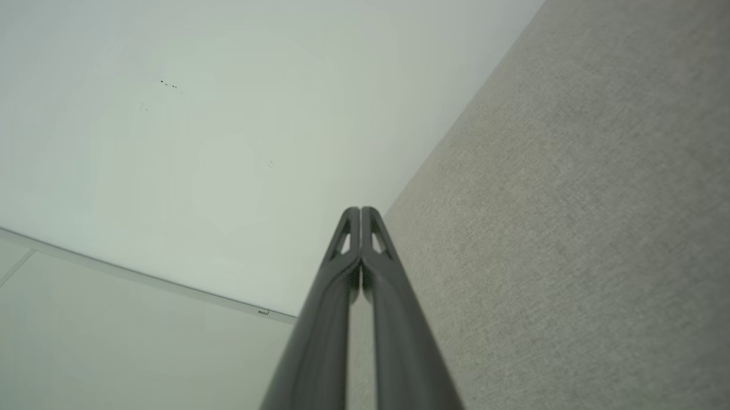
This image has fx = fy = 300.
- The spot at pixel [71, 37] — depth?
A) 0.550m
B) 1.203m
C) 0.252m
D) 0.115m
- A
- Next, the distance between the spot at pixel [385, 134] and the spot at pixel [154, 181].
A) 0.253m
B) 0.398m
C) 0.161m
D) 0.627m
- D
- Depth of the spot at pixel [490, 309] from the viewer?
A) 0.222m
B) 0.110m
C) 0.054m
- A
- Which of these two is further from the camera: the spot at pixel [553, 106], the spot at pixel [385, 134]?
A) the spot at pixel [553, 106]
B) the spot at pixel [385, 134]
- B
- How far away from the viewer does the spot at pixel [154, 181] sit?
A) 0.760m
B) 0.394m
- A
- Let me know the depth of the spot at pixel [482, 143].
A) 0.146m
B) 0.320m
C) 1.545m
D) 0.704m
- B
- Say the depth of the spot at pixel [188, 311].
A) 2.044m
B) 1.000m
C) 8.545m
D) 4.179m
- B
